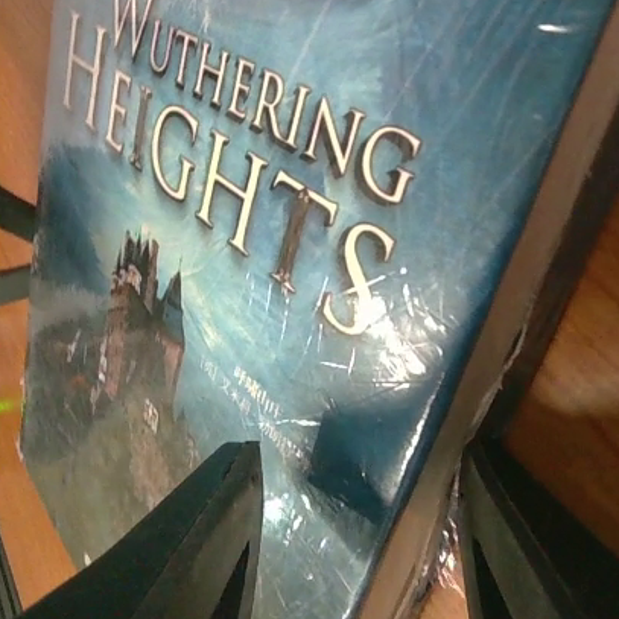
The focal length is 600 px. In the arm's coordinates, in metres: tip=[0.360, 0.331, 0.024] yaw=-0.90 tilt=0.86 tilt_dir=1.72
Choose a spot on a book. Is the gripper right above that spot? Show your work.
Book: at (332, 111)
Spot straight below the gripper: (361, 473)
Error right in the picture: about 0.004 m
Error up in the picture: about 0.055 m
Picture right, in the arm's axes = (cos(yaw), sin(yaw)) = (cos(-0.90), sin(-0.90)) = (0.622, -0.783)
Picture up, in the arm's axes = (-sin(yaw), cos(yaw)) = (0.783, 0.622)
Move = error right * picture right + error up * picture up = 0.004 * (0.622, -0.783) + 0.055 * (0.783, 0.622) = (0.046, 0.031) m
New position = tip + move = (0.360, 0.331) + (0.046, 0.031) = (0.406, 0.362) m
Distance to move = sqrt(0.046^2 + 0.031^2) = 0.055 m
Lined up (within 0.02 m)? 0.055 >= 0.02, so no
